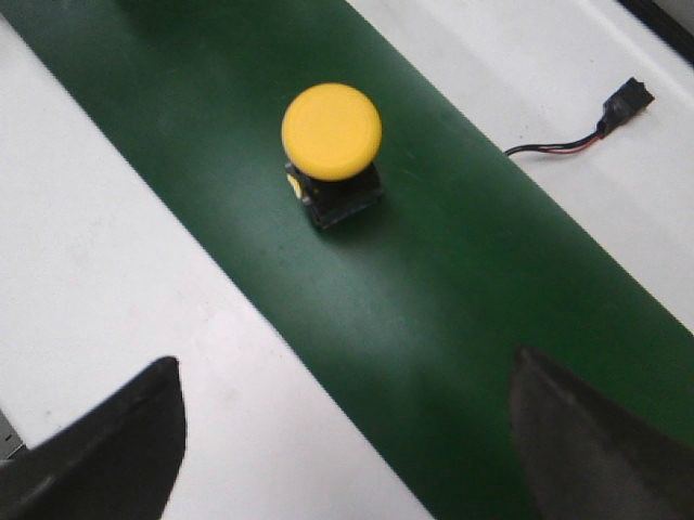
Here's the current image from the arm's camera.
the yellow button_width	3.9 centimeters
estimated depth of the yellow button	20.8 centimeters
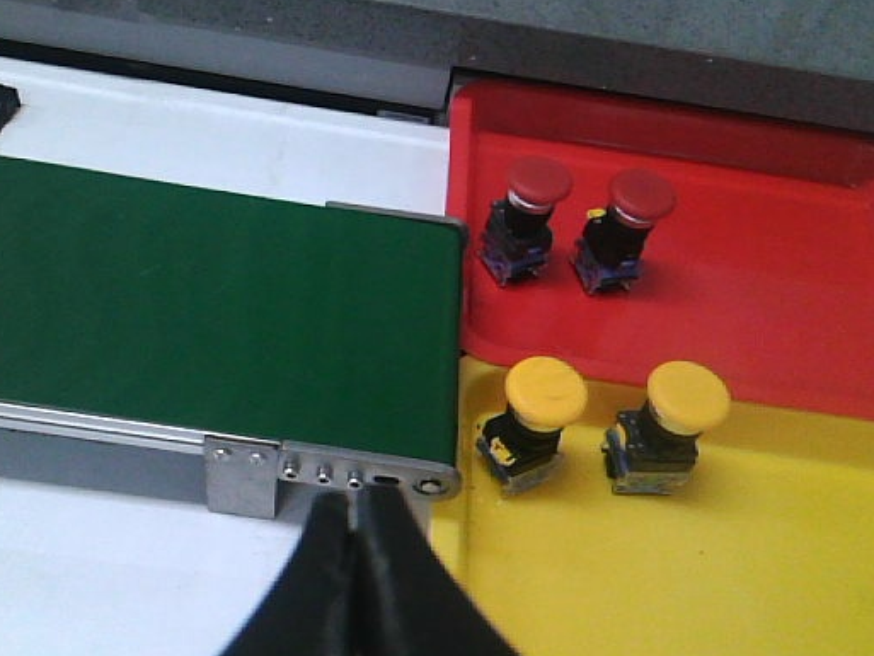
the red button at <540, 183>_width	3.5 centimeters
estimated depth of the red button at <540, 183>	46.9 centimeters
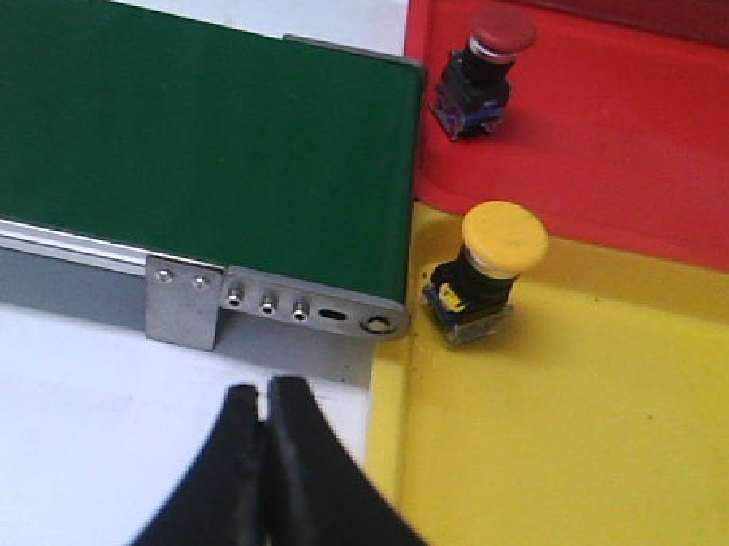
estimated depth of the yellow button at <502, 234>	34.4 centimeters
